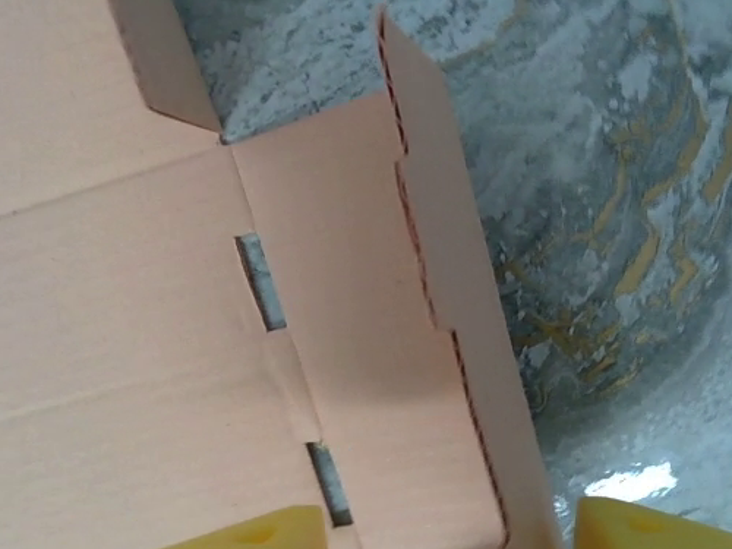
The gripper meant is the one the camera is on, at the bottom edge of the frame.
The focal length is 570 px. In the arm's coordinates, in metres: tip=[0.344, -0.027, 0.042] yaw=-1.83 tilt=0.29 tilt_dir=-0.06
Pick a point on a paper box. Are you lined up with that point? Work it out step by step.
Paper box: at (150, 296)
Where the gripper would land: (457, 453)
Gap right in the picture ≈ -0.064 m
Gap up in the picture ≈ 0.035 m
Picture right, in the arm's axes = (cos(yaw), sin(yaw)) = (cos(-1.83), sin(-1.83)) = (-0.256, -0.967)
Picture up, in the arm's axes = (-sin(yaw), cos(yaw)) = (0.967, -0.256)
Move = gap right × picture right + gap up × picture up = -0.064 × (-0.256, -0.967) + 0.035 × (0.967, -0.256) = (0.050, 0.053) m
Goal = tip + move = (0.344, -0.027) + (0.050, 0.053) = (0.394, 0.026) m
Length of the move = √(0.050² + 0.053²) = 0.073 m
Lined up (within 0.02 m)? 0.073 ≥ 0.02, so no
